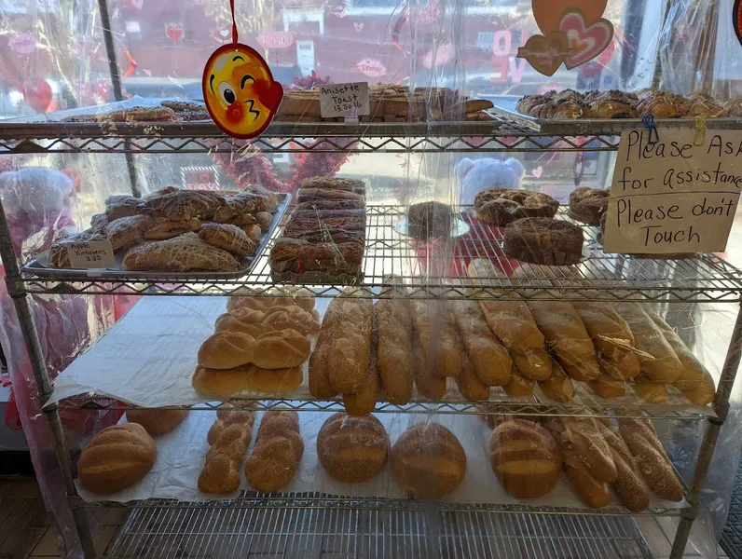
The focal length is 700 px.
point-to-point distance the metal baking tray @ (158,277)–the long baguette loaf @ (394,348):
40.4 centimeters
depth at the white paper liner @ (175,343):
135.9 centimeters
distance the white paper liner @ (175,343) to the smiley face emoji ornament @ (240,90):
56.5 centimeters
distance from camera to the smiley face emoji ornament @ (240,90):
100.7 centimeters
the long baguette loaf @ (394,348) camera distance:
118.2 centimeters
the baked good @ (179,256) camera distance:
108.3 centimeters
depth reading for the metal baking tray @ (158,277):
107.9 centimeters
